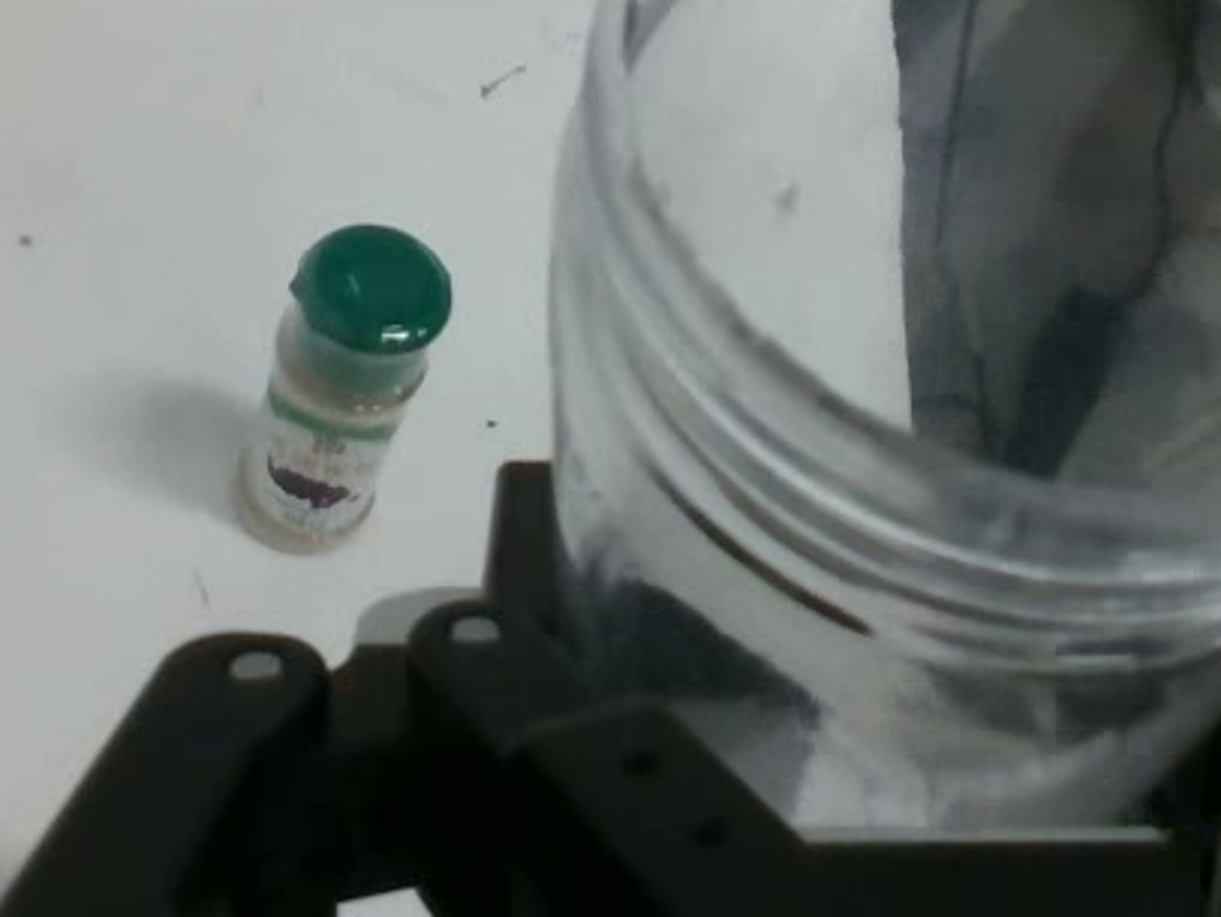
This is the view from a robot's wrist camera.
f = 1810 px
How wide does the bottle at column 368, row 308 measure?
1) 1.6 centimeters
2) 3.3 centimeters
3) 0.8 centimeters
2
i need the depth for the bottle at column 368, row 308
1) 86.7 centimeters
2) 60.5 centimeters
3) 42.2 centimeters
3
